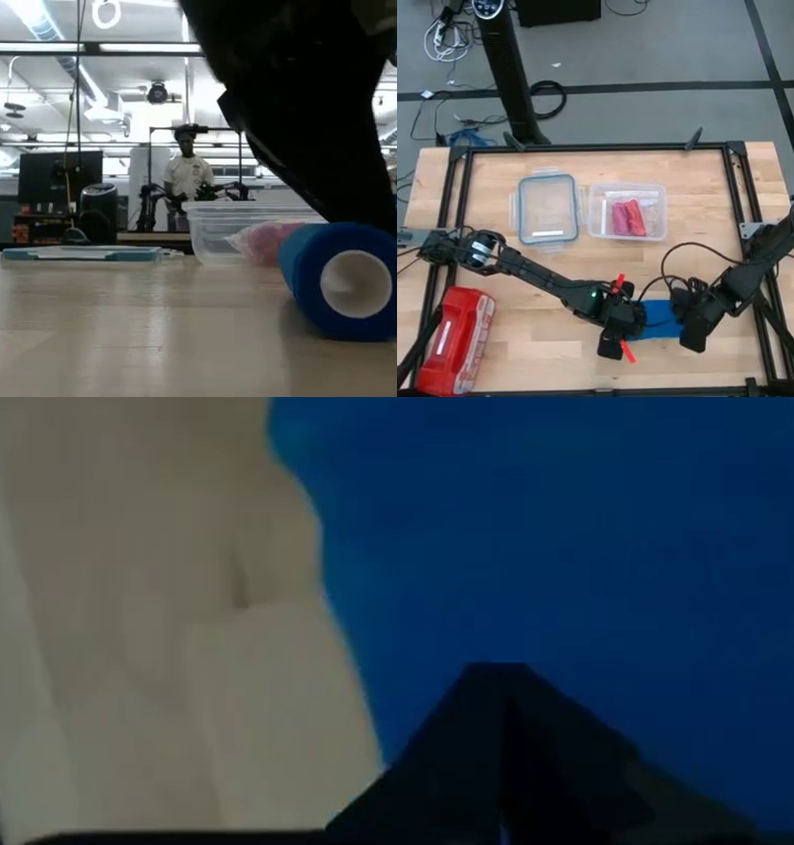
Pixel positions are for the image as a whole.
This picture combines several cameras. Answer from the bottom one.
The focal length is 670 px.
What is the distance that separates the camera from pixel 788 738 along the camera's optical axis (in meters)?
0.124

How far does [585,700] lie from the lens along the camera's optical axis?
135 millimetres

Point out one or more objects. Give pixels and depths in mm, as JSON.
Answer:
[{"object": "flat blue strip", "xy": [593, 468], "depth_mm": 130}]

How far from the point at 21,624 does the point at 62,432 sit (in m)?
0.052

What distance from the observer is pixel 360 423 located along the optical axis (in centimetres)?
14.7

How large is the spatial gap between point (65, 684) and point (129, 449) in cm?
6.4

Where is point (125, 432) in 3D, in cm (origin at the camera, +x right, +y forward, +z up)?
(-6.8, 17.0, 4.7)

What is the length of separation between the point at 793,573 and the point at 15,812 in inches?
7.89

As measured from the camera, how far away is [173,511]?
167 mm

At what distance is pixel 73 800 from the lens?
0.185 m

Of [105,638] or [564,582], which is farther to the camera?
[105,638]

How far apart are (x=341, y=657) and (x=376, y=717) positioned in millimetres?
16

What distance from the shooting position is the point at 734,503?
0.122 meters

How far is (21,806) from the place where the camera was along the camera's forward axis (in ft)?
0.629

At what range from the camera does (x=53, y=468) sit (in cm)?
17.9

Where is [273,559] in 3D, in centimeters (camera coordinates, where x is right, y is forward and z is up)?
(-2.9, 15.8, 1.4)
